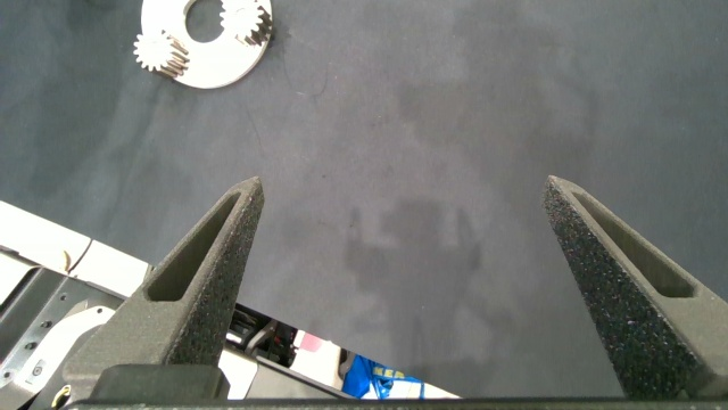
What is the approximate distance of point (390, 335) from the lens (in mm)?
377

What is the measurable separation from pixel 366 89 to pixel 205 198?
0.205 meters

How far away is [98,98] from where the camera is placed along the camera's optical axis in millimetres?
401

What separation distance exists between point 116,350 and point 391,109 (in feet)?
1.081

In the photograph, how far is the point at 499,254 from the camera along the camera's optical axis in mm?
361

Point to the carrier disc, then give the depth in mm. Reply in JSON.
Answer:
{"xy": [215, 68], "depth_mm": 375}

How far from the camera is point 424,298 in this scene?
0.371m

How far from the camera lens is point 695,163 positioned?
0.338m

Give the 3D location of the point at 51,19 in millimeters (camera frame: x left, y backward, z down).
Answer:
(348, -403, -204)

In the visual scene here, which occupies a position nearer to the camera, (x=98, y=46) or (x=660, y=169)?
(x=660, y=169)

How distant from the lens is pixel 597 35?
0.342 meters

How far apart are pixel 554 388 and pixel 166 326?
1.299 feet

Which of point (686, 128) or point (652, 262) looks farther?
point (686, 128)

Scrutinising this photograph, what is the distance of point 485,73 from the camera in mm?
355

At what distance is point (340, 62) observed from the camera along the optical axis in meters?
0.370

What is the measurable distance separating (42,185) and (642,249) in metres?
0.542

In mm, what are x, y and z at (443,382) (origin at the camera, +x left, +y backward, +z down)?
(-75, -373, 179)

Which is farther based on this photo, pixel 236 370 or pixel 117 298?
pixel 117 298
